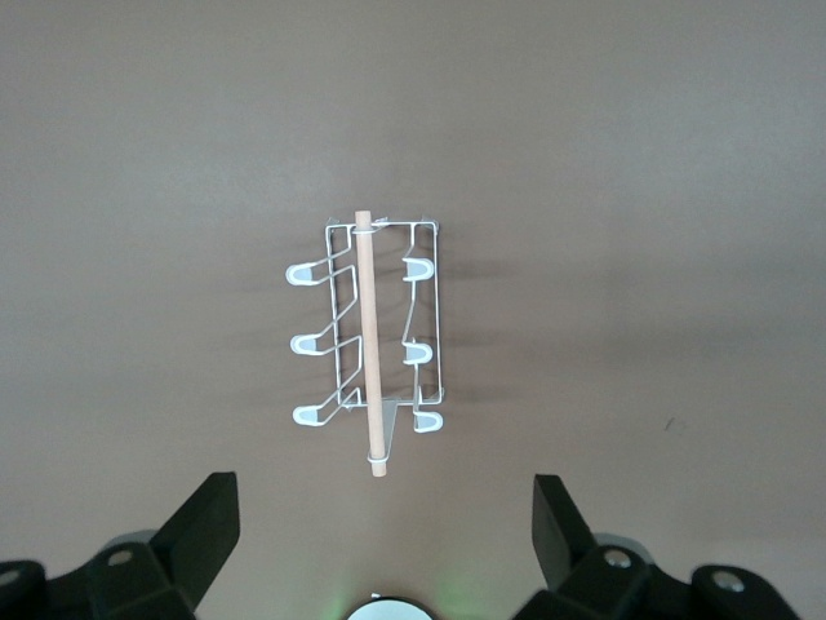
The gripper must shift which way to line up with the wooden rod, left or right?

left

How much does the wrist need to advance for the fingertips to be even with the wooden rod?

27.6 cm

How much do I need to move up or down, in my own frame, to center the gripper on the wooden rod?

12.3 cm up

